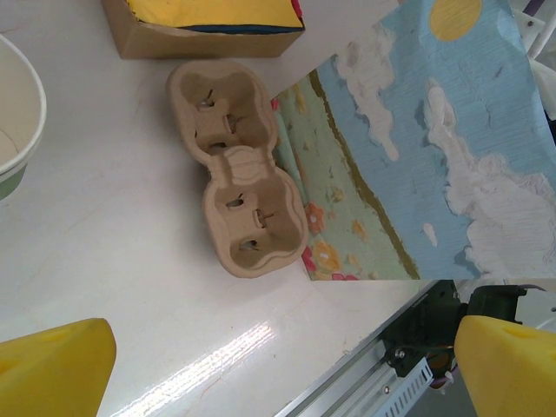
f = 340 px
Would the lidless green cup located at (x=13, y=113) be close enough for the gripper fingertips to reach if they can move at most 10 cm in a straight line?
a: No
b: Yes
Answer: a
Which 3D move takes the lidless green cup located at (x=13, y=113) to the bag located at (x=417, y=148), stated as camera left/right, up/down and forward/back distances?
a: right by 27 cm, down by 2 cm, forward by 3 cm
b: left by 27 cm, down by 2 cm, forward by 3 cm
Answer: a
